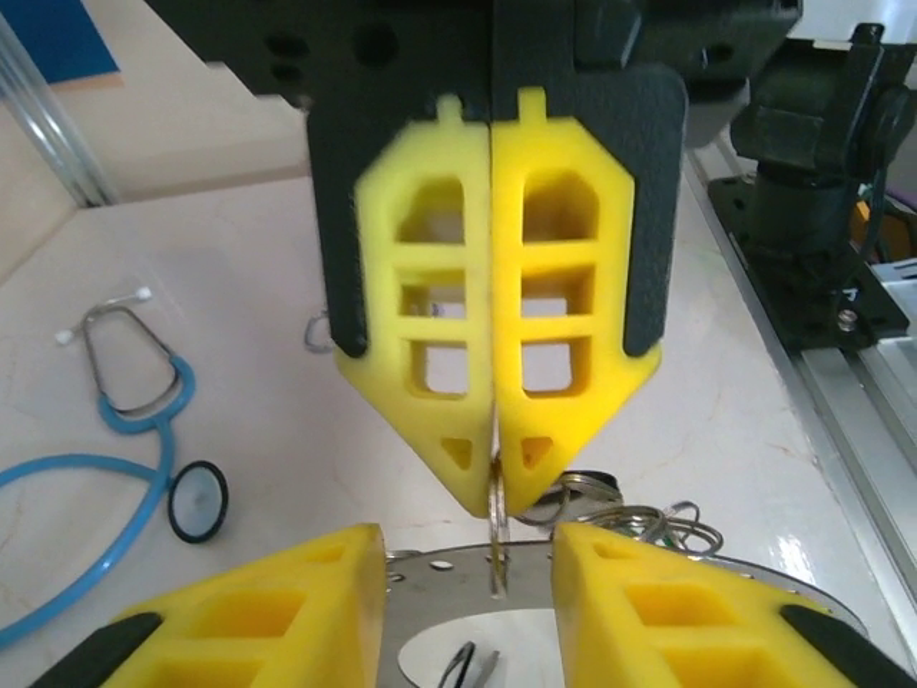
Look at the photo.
[request] What's the sideways correction so the jaws line up with the stethoscope near (x=198, y=493) in cm?
[reply] left 15.7
[request] By how much should the gripper move forward to bring its tips level with the stethoscope near (x=198, y=493) in cm?
[reply] 18.9
